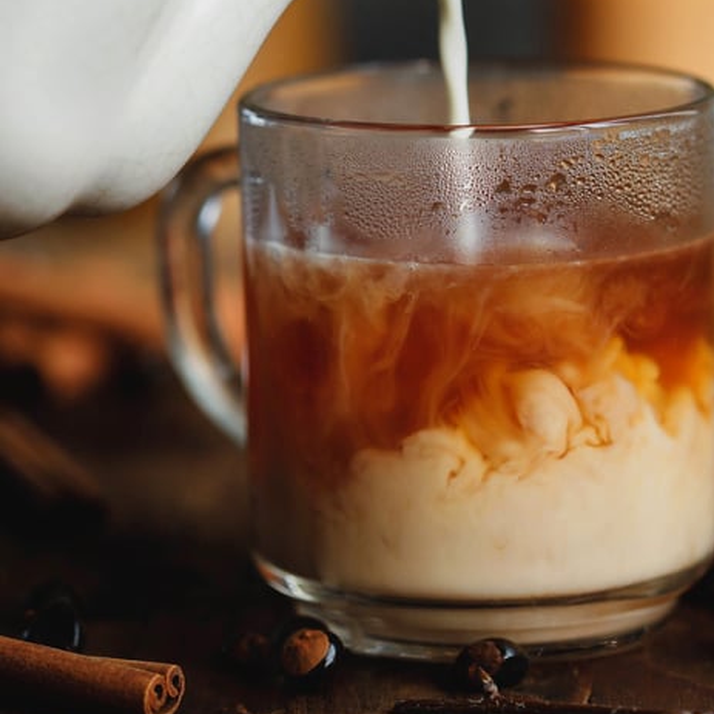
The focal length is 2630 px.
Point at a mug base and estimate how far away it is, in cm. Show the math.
Position in the image: (486, 619)
Endpoints: (261, 575), (665, 616)
Apparent span = √((665 - 261)² + (616 - 575)²) = 406 px
True span ≈ 6.2 cm
Distance from the camera = focal length × true span / apparent span = 2630 × 6.2 / 406 = 40.2 cm
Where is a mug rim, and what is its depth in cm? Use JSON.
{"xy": [478, 71], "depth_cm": 44.4}
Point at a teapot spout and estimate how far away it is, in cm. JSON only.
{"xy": [255, 2], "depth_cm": 38.8}
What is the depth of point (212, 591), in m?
0.438
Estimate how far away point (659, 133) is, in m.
0.398
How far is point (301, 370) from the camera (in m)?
0.401
